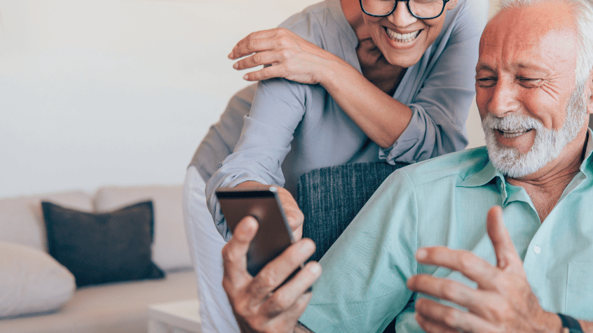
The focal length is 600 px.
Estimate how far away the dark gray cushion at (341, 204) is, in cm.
149.0
